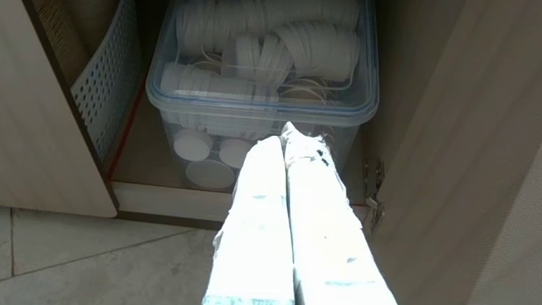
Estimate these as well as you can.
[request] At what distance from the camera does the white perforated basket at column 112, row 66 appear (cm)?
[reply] 72.5cm, roughly.
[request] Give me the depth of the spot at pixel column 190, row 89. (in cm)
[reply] That's 59.3cm.
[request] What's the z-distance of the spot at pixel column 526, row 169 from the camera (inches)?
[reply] Approximately 12.3in.
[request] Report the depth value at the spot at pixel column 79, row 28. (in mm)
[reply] Looks like 678mm.
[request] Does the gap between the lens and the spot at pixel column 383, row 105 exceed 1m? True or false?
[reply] False.
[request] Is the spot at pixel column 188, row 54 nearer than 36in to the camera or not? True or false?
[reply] True.
